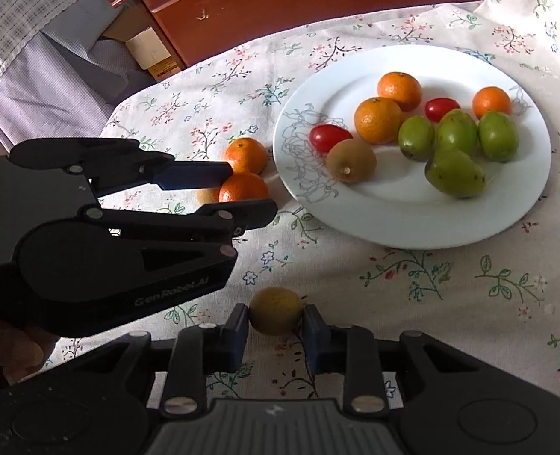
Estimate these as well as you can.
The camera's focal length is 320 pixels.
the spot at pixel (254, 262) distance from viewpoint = 20.4cm
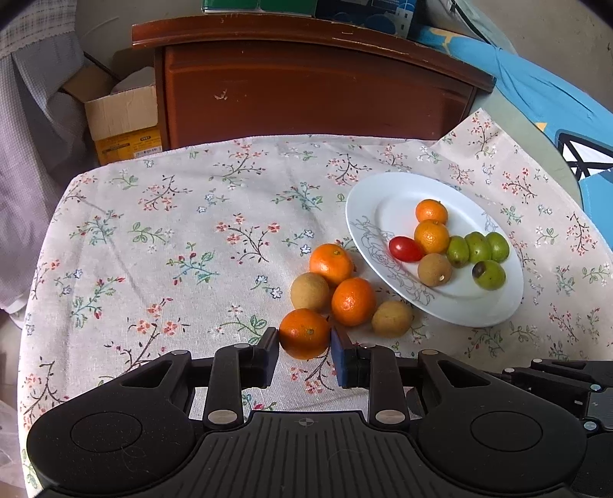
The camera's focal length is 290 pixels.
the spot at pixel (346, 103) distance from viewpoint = 32.0cm
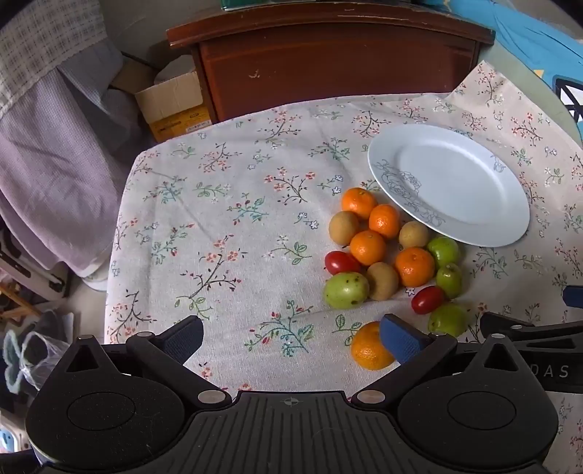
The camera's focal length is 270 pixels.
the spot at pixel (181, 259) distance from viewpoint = 24.2cm
